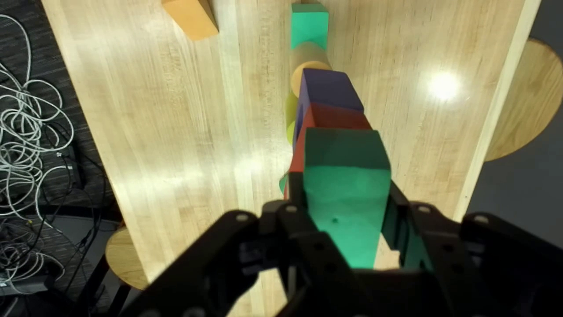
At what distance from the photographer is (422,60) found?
1.394 feet

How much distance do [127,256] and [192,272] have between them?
1.147 metres

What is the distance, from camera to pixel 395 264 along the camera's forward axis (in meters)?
0.637

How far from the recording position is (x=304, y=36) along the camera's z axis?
0.332m

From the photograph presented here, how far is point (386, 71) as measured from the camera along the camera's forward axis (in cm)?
43.1

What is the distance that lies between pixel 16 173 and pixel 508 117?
6.549 ft

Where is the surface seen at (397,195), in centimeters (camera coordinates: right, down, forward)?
(5.2, 1.6, 14.4)

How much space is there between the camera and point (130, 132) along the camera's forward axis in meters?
0.480

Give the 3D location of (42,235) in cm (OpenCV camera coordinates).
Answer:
(-130.9, 42.3, 176.9)

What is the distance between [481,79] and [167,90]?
43.0 centimetres

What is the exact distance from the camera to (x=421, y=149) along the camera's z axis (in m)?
0.495

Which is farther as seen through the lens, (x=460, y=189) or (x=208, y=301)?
(x=460, y=189)

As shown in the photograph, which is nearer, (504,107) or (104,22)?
(104,22)

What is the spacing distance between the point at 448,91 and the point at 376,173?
0.371 meters

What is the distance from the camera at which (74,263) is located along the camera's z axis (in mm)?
1868

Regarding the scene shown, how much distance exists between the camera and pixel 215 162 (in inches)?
19.90

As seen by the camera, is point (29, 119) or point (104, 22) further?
point (29, 119)
